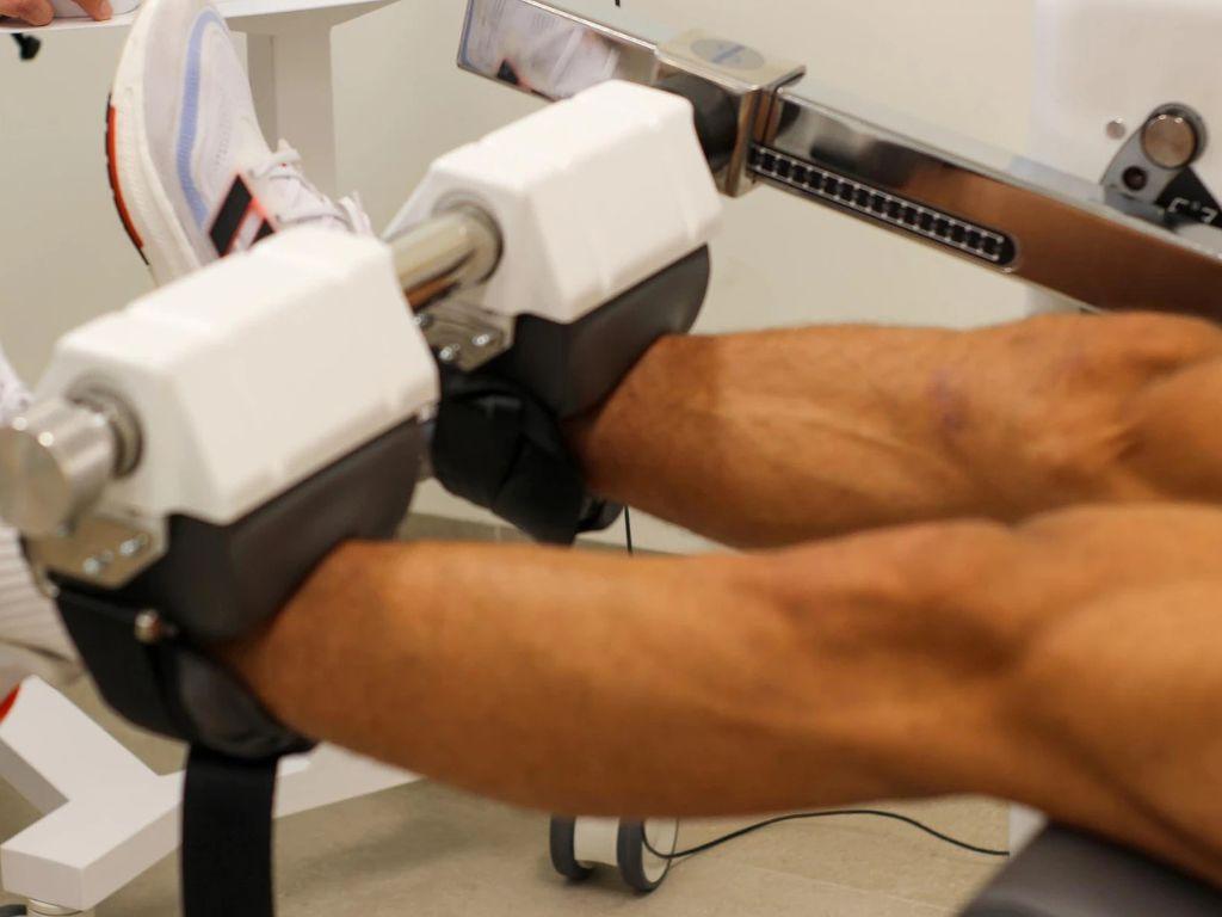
Please tell me how long the white plastic housing located at (254,371) is.
A: 0.08 meters B: 0.17 meters C: 0.11 meters D: 0.25 meters
B
Please tell me how long the perforated metal strip is.
A: 0.10 meters B: 0.17 meters C: 0.04 meters D: 0.06 meters
B
which one is more distant the perforated metal strip or the chrome metal shaft
A: the chrome metal shaft B: the perforated metal strip
B
Please report the distance between the lens and the black padding located at (276,541).
A: 1.10 meters B: 9.97 meters C: 4.78 meters D: 2.29 meters
A
Ranking the metal bracket located at (735,86) and the white plastic housing located at (254,371) by distance from the camera, which comes out farther?
A: the metal bracket B: the white plastic housing
A
